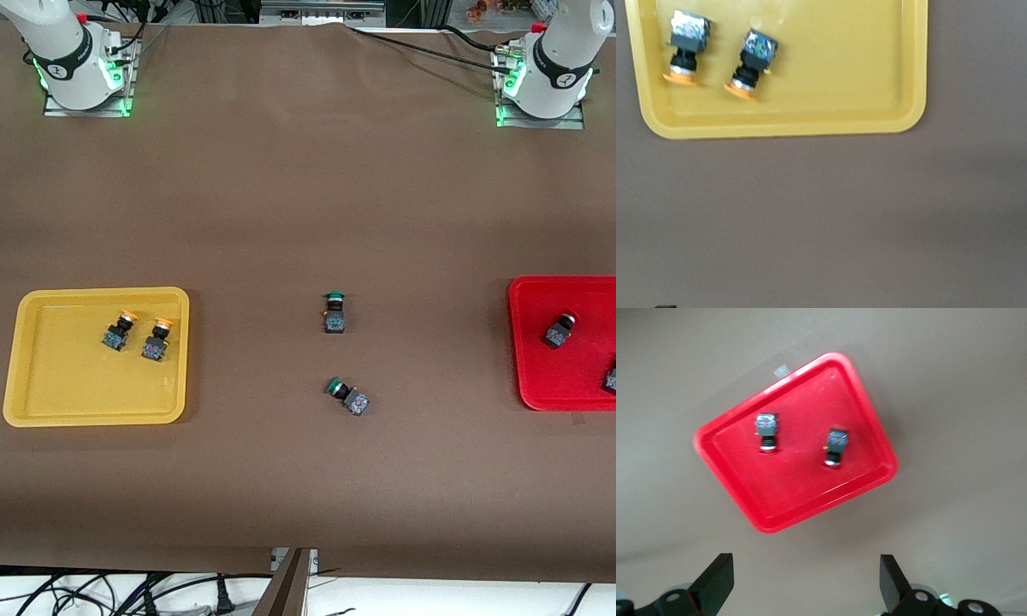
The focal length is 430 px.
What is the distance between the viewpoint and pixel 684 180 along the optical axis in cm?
56.2

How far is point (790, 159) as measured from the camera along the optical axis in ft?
1.798

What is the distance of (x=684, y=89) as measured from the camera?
0.535m

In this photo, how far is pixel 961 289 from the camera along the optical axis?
0.579 meters

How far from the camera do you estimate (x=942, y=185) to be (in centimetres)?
54.6

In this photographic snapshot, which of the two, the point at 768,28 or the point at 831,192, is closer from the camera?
the point at 768,28

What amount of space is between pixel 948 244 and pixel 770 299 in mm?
254

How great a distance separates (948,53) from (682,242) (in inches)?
16.49

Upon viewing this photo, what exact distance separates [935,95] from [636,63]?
0.352 m

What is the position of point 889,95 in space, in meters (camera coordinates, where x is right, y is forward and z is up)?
(0.082, 0.524, 0.071)

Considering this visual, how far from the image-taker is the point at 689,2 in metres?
0.510

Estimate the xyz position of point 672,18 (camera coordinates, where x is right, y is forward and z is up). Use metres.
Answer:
(-0.175, 0.515, 0.159)

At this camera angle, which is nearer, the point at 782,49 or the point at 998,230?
the point at 782,49

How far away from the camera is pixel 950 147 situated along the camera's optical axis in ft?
1.753

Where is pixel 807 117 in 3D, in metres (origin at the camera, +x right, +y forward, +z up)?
(-0.016, 0.523, 0.044)

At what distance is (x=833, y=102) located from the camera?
530 millimetres

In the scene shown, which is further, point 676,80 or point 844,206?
point 844,206

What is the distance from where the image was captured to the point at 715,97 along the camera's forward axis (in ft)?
1.756

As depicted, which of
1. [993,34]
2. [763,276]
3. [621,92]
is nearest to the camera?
[993,34]

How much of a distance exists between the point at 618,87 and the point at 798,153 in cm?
23.4

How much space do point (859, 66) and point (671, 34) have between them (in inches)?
8.53

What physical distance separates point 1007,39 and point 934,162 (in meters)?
0.169

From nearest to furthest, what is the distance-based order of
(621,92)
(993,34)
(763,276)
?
(993,34) < (621,92) < (763,276)
